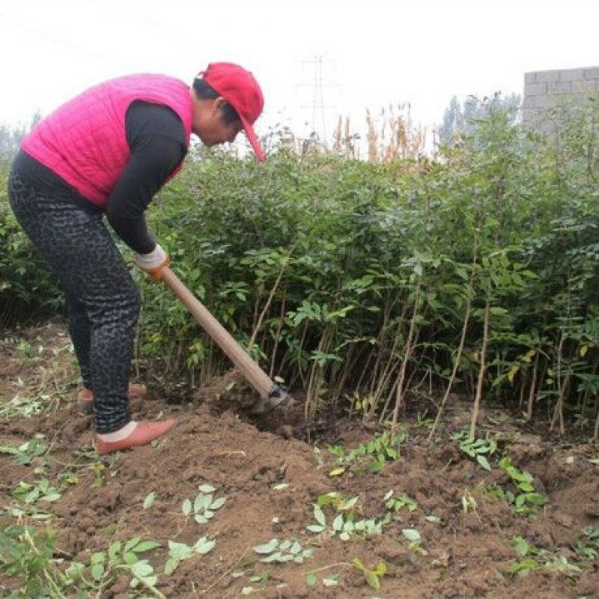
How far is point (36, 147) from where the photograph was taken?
2945 mm

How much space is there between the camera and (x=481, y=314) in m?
3.07

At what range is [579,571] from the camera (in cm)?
228

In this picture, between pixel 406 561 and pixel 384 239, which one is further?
pixel 384 239

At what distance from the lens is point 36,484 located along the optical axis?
3.14m

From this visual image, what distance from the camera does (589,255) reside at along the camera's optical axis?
9.36 ft

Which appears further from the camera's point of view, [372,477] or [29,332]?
[29,332]

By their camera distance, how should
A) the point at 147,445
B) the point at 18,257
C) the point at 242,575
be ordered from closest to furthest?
the point at 242,575
the point at 147,445
the point at 18,257

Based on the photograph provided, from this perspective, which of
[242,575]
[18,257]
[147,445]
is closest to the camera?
[242,575]

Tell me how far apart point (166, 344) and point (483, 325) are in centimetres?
170

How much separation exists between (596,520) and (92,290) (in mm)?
2135

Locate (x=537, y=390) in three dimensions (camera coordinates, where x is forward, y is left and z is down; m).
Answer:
(3.40, -1.11, 0.42)

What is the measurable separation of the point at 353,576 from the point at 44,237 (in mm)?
1814

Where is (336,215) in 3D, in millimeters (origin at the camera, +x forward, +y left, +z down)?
(3291, -167, -379)

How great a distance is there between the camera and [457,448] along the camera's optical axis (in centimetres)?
296

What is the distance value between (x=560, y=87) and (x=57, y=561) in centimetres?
1192

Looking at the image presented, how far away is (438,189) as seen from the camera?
2961 mm

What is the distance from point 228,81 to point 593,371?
1944mm

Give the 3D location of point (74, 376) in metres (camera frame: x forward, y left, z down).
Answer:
(4.29, 1.32, 0.45)

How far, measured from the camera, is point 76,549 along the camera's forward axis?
101 inches

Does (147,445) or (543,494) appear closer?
(543,494)

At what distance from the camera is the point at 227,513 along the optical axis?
262cm

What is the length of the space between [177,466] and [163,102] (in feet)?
4.71
